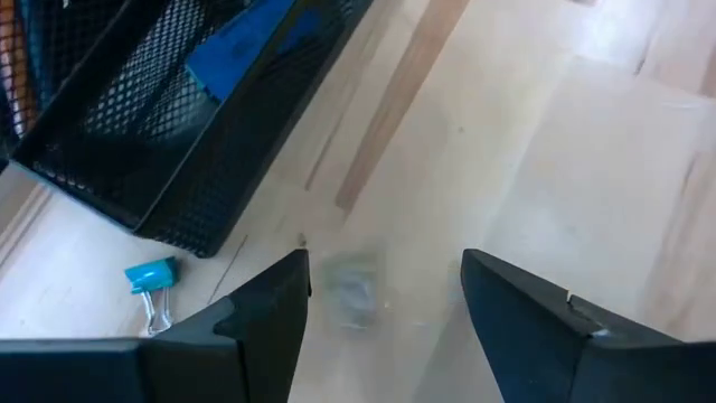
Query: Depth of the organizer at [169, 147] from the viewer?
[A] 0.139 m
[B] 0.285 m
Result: A
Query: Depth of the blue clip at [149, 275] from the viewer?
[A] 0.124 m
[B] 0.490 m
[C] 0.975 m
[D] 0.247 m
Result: A
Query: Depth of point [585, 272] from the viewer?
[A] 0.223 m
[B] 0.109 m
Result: B
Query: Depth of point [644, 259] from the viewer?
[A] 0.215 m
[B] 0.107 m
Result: B
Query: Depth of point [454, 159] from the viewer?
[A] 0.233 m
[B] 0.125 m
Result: B
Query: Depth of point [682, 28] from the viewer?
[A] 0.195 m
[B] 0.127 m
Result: B
